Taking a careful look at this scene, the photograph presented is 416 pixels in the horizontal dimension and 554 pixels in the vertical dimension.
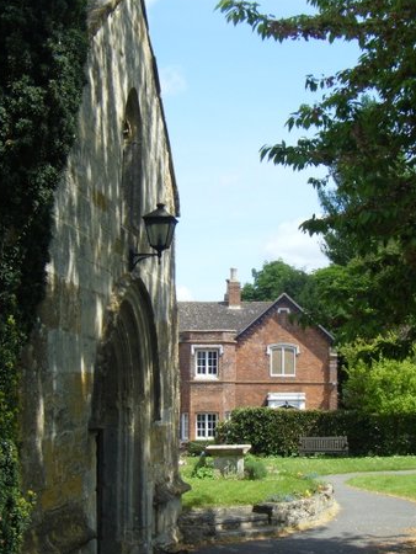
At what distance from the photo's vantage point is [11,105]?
20.0 ft

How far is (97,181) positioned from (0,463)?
516cm

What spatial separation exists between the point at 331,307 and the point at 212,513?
310 inches

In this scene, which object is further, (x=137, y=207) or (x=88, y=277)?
(x=137, y=207)

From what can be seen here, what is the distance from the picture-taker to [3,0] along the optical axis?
6349mm

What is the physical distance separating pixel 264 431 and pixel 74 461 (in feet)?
103

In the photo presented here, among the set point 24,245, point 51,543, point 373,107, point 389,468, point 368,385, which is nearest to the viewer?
point 24,245

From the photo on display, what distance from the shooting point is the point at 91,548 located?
31.6 feet

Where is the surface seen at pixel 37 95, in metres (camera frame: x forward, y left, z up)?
(6.26, 1.24, 1.32)

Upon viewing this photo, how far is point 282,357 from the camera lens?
45.9 metres

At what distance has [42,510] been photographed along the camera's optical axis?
793 centimetres

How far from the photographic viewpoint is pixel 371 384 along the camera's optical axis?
39.0 m

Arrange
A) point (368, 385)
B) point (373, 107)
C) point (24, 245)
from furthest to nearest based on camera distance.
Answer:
point (368, 385), point (373, 107), point (24, 245)

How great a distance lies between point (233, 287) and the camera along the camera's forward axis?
49855 mm

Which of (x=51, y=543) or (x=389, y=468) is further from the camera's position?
(x=389, y=468)

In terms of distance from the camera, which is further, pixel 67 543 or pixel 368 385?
pixel 368 385

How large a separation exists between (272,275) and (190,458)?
149ft

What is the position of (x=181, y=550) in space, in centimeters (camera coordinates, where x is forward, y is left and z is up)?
(1249, 39, -405)

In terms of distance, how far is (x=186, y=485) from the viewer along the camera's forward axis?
1548 cm

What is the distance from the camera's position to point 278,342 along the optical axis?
45.9 m

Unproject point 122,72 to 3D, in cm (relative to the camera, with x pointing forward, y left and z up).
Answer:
(1145, 114, 273)

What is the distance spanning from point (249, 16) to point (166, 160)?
491 cm

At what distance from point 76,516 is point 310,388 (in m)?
37.4
